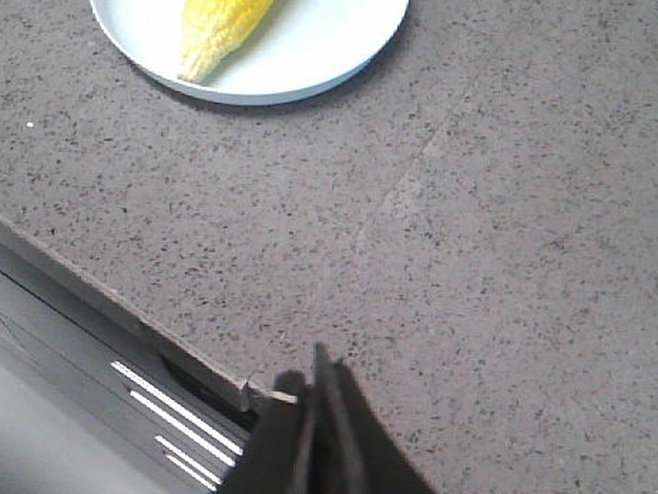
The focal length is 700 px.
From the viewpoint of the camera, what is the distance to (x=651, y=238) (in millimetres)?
357

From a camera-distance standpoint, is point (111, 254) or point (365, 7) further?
point (365, 7)

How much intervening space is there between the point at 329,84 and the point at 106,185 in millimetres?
128

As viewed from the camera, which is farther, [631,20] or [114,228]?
[631,20]

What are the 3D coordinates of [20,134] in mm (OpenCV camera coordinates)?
(-160, -58, 360)

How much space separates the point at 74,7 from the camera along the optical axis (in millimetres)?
406

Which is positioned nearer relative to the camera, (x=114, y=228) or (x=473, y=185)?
(x=114, y=228)

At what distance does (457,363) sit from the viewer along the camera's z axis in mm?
317

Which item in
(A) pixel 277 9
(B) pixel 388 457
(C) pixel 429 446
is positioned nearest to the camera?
(B) pixel 388 457

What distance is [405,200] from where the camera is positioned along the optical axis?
0.358 metres

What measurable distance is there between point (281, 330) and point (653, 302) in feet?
0.577

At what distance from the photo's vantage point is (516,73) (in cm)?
40.5

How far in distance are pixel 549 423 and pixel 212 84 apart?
0.780ft

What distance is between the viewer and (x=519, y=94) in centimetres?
39.7

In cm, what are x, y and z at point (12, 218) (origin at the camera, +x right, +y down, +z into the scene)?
(-15.3, -1.4, 33.5)

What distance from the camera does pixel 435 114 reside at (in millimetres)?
386

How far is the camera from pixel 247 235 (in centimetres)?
34.1

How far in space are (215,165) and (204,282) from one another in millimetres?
67

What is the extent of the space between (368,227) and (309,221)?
0.029m

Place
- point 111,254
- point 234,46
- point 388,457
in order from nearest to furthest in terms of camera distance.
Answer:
1. point 388,457
2. point 111,254
3. point 234,46

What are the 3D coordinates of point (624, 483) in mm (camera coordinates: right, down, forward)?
(121, 97, 298)

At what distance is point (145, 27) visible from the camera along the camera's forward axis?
39.5 centimetres

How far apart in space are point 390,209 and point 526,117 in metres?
0.100
